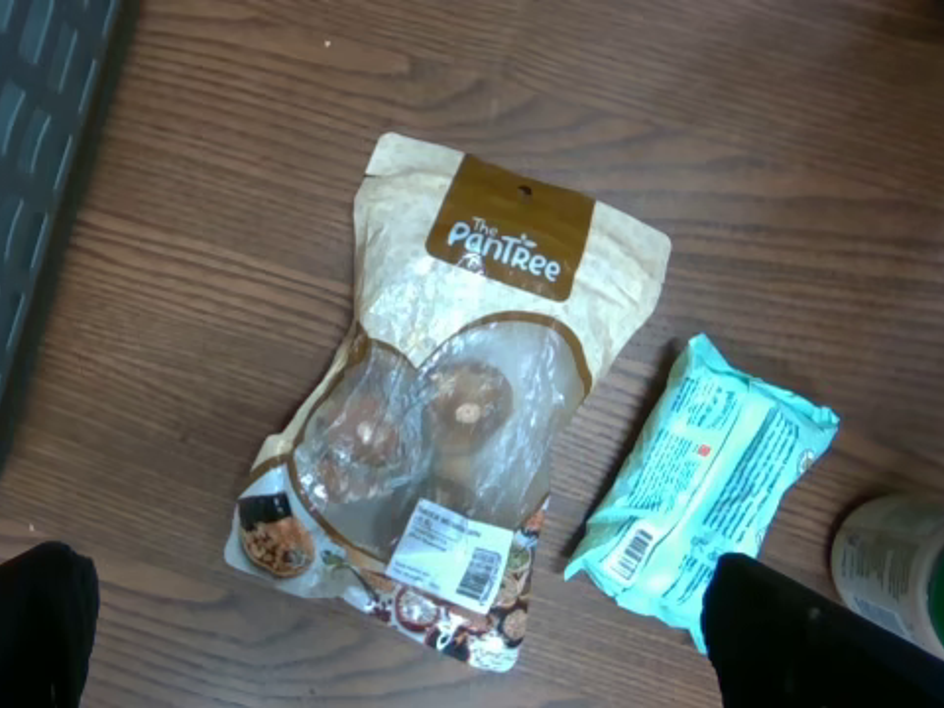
Which sits closer to the frame's right border: the bottle at (x=927, y=553) or the tan snack pouch?
Answer:
the bottle
For a viewer looking at a mirror reflection of this photo, which item sits on the right-hand side, the tan snack pouch or the bottle at (x=927, y=553)?
Answer:
the tan snack pouch
